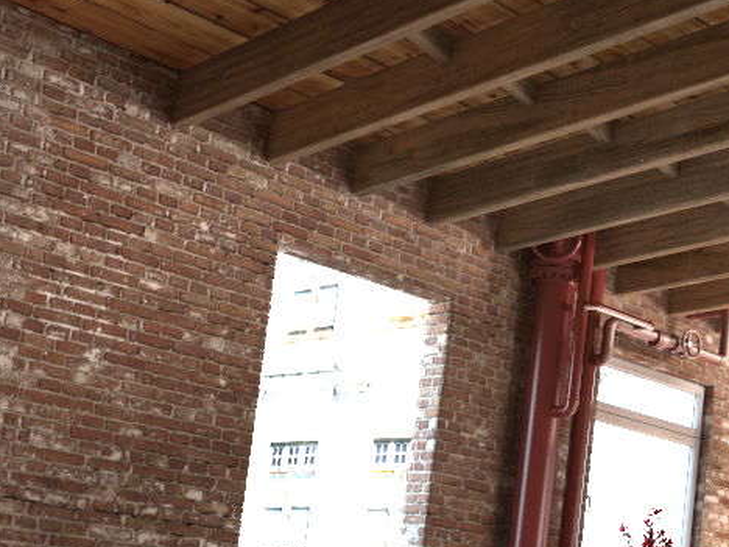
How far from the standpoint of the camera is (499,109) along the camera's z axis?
734 cm

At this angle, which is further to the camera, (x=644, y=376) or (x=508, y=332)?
(x=644, y=376)

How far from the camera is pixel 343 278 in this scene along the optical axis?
2795cm

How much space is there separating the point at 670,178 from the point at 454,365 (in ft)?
5.82

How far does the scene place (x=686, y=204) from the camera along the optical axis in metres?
7.73

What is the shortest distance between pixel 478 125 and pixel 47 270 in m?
2.29

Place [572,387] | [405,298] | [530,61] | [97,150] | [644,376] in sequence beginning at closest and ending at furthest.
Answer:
[530,61] < [97,150] < [572,387] < [644,376] < [405,298]

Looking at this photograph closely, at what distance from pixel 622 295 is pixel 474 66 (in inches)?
132

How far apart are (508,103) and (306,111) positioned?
1.11m

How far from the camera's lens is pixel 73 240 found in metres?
7.09

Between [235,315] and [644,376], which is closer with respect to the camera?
[235,315]

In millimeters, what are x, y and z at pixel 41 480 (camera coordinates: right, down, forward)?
(-1528, 1000, 6819)

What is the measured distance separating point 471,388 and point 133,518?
7.97ft

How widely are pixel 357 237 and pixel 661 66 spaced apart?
7.67 feet

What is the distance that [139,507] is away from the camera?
7.12 meters

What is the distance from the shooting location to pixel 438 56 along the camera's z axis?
265 inches

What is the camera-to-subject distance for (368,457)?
85.1 feet

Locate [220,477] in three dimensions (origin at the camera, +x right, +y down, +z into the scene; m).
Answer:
(-0.76, 1.08, 7.43)

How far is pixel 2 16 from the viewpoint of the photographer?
7.03m

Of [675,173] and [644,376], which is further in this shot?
[644,376]

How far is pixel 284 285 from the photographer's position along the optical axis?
2952cm

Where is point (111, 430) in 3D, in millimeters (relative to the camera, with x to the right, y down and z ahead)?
(-1244, 791, 7078)

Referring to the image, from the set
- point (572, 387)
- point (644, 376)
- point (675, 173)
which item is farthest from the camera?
point (644, 376)
